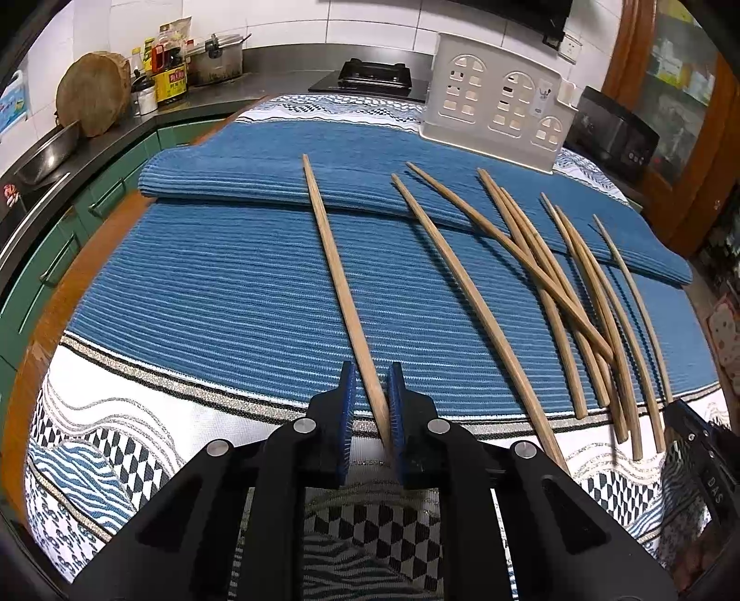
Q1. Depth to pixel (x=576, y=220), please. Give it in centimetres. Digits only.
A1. 23.5

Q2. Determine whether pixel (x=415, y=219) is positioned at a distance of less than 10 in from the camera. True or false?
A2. True

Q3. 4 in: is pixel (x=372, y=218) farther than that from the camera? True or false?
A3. True

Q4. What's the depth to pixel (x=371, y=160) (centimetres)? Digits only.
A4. 24.4

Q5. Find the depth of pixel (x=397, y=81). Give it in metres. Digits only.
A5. 0.645

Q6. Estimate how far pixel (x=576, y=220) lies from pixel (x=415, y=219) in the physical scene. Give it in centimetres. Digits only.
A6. 18.7

